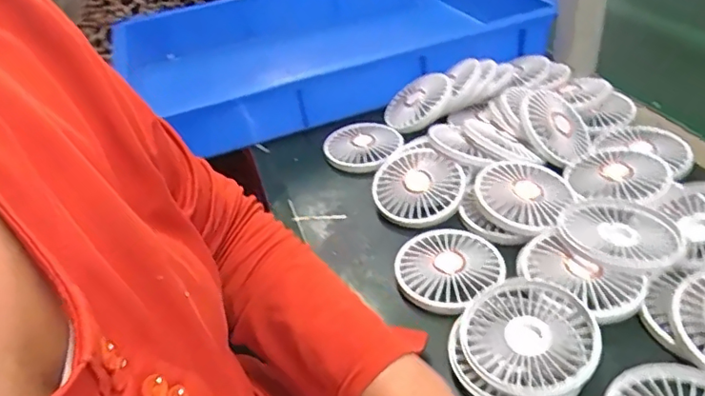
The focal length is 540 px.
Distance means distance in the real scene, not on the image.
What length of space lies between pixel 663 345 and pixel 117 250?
1.169ft

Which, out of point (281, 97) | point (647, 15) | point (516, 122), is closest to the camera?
point (516, 122)

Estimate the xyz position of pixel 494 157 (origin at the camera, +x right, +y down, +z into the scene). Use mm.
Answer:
(136, -39, 513)

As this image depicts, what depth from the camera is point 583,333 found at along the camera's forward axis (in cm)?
36.3

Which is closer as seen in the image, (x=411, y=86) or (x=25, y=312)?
(x=25, y=312)

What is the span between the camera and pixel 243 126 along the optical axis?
0.639 metres

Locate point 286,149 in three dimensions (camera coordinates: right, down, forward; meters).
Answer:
(-0.078, -0.056, 0.631)

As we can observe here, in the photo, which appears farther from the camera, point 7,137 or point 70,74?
point 70,74

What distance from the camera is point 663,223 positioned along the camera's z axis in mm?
428

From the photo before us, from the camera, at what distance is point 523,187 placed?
478 millimetres

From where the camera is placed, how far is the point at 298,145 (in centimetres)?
62.9

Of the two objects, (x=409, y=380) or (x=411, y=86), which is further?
(x=411, y=86)

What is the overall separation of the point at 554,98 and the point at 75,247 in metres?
0.492

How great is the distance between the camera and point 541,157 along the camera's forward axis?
522 mm

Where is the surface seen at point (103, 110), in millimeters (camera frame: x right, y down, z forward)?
(-122, -43, 263)

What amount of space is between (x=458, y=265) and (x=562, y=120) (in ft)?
0.696

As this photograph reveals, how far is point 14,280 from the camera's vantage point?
0.192 m

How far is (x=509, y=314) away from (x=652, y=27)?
0.630m

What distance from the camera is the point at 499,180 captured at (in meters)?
0.484

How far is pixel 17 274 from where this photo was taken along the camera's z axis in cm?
19.4

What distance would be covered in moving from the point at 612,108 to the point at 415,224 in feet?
0.928

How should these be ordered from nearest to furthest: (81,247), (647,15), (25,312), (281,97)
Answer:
1. (25,312)
2. (81,247)
3. (281,97)
4. (647,15)

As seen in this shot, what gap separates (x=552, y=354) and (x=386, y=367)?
0.392 ft
